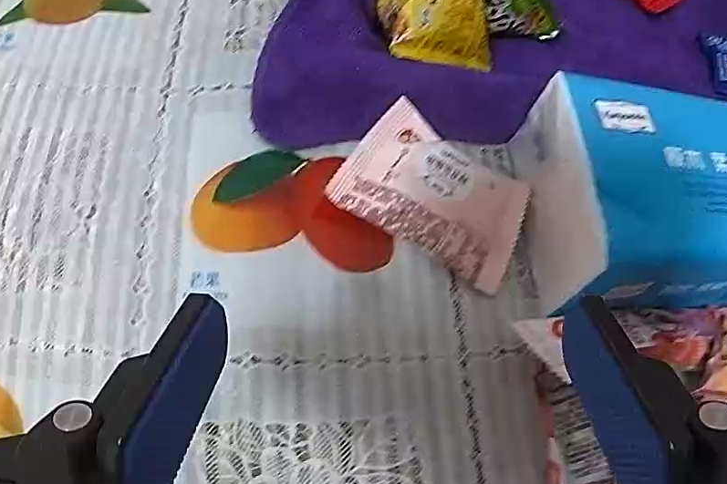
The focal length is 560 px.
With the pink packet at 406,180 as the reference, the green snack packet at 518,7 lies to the right in the picture.
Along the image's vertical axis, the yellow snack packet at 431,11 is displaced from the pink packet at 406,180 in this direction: up.
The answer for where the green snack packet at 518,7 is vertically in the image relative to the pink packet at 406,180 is up.
